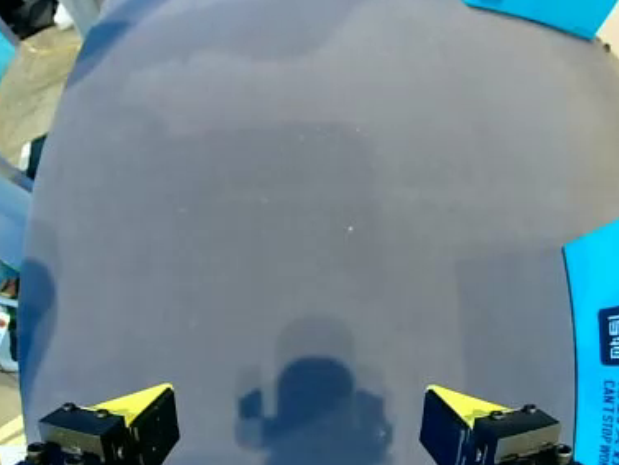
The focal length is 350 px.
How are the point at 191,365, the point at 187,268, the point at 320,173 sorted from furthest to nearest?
the point at 320,173
the point at 187,268
the point at 191,365

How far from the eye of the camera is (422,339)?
0.953 ft

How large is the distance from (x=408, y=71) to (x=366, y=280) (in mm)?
265

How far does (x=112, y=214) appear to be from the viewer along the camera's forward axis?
1.104 ft

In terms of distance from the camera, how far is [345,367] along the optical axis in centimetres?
28.5

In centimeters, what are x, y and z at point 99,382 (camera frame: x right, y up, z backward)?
(-21.6, -14.8, -28.2)

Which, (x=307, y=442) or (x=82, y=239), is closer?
(x=307, y=442)

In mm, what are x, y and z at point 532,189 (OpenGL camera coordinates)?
(254, 55, -333)

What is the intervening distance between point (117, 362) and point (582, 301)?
48.5 cm

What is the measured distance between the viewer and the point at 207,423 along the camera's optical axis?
271 mm

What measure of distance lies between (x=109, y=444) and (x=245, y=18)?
514 millimetres

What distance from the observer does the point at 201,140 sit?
360 millimetres

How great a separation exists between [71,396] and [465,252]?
440mm

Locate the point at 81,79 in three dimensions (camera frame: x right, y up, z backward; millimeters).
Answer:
(-345, 246, -410)

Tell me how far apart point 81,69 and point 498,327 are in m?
0.661

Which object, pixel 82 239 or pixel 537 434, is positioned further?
pixel 82 239

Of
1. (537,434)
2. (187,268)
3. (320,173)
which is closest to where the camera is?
(537,434)

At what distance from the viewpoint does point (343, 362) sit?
0.940 feet

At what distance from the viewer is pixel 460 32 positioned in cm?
41.2

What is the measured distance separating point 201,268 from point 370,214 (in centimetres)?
16.9

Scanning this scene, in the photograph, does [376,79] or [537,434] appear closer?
[537,434]

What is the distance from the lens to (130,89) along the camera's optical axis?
392mm

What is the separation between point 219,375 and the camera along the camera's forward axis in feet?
0.935
